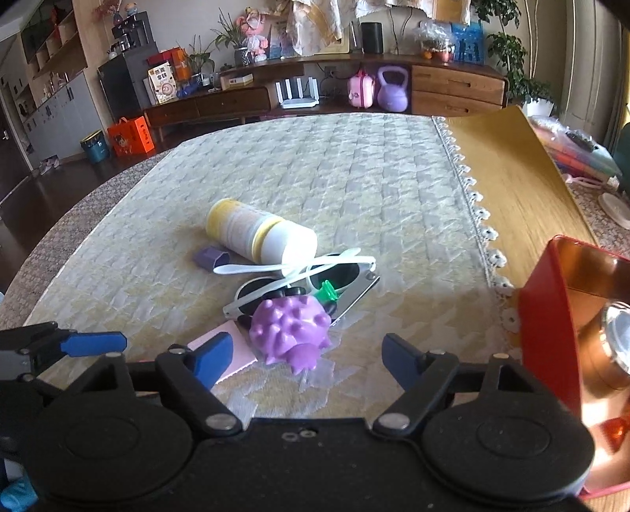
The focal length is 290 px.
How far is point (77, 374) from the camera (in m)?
0.200
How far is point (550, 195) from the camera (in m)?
0.295
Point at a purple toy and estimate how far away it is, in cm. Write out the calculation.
Position in the image: (289, 327)
Edge pixels: (250, 334), (327, 334)
Apparent size = 327 - 250 = 77 px
Actual size ≈ 4.7 cm
Depth = focal length * actual size / apparent size = 290 * 4.7 / 77 = 17.7 cm
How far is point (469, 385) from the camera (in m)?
0.078
